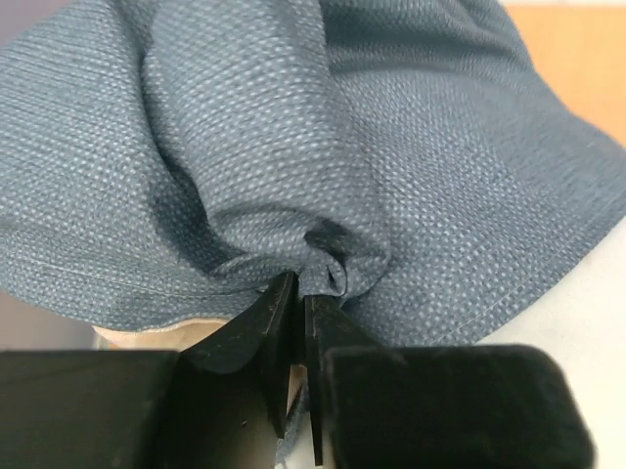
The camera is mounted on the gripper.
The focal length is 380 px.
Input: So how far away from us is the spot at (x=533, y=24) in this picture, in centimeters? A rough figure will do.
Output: 34
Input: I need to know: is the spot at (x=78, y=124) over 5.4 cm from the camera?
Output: Yes.
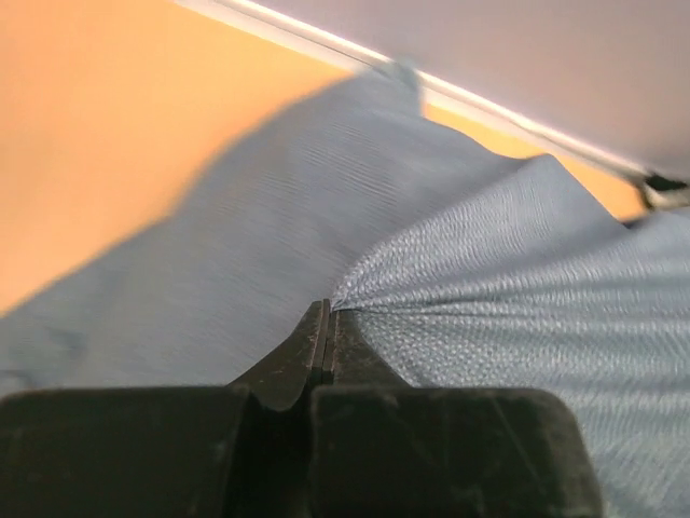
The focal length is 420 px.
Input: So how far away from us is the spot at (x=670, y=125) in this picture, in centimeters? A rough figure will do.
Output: 47
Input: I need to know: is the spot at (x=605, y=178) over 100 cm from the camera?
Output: No.
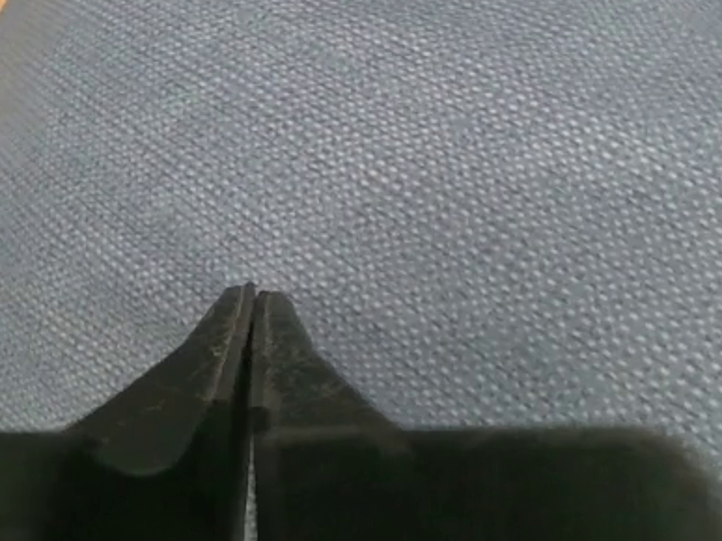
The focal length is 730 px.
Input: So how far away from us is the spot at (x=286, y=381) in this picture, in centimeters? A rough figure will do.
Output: 10
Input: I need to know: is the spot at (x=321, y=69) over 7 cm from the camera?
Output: Yes.
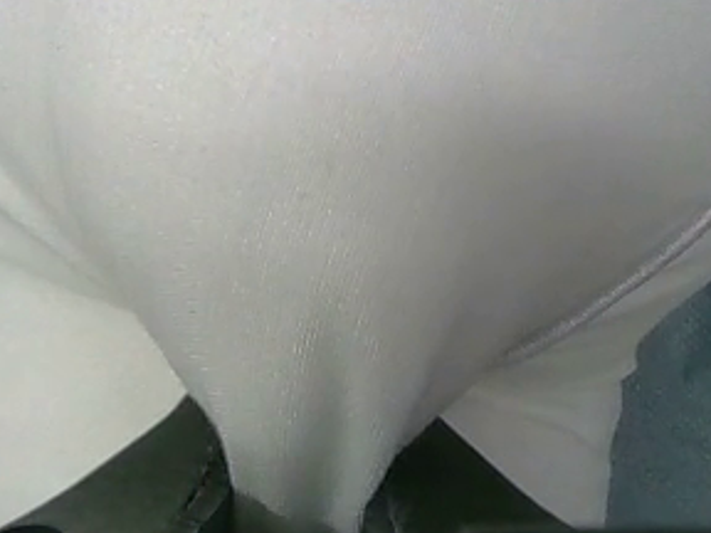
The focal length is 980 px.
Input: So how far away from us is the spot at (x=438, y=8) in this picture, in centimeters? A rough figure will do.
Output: 11
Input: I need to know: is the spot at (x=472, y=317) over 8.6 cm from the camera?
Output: Yes.
